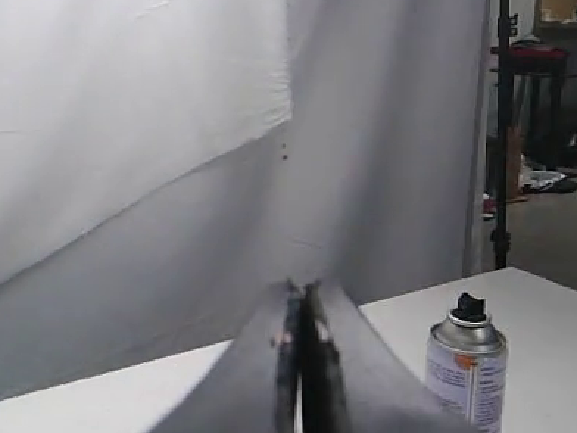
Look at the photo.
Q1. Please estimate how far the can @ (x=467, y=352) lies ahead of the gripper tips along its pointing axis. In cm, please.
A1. 35.2

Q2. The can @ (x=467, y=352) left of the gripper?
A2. No

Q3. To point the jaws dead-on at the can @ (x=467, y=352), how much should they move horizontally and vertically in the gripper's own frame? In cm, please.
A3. right 12.4, down 24.2

